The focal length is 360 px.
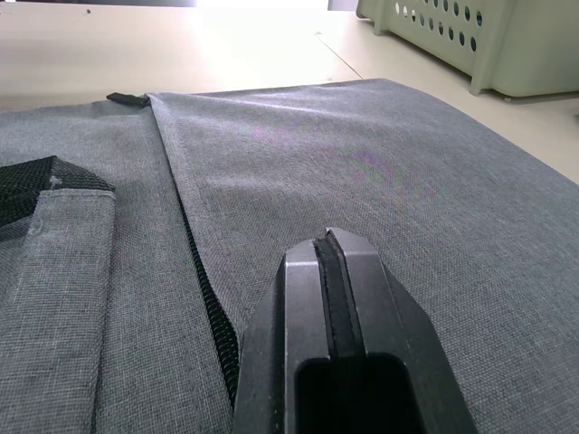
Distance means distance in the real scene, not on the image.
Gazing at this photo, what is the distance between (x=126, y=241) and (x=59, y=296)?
3.3cm

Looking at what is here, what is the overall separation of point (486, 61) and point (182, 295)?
382mm

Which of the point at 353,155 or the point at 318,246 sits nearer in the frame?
the point at 318,246

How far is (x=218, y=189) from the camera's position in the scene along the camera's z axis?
135 mm

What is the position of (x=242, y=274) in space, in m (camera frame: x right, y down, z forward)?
(-0.013, 0.017, 0.098)

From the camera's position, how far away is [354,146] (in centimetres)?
17.0

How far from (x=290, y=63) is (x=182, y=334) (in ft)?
1.155

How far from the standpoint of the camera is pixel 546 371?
0.279 ft

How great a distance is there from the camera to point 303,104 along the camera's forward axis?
221 millimetres

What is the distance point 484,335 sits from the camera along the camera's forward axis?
0.092 m

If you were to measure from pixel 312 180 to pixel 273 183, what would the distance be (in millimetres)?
16

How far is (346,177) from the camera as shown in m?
0.146

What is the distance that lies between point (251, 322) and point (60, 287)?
0.057 meters

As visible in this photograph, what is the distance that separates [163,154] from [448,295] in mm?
132

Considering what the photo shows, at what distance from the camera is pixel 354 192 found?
0.453ft

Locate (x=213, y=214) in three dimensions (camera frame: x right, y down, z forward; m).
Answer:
(-0.027, 0.000, 0.125)

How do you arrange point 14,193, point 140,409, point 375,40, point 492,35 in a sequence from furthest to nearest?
point 375,40 > point 492,35 > point 14,193 > point 140,409

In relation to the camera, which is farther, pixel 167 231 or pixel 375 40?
pixel 375 40

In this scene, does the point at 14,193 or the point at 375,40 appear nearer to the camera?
the point at 14,193

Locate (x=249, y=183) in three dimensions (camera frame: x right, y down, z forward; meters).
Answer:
(-0.015, -0.012, 0.138)

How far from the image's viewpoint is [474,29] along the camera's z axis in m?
0.367

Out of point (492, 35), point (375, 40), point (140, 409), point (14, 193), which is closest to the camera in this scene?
point (140, 409)

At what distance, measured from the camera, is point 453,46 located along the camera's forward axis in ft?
1.309
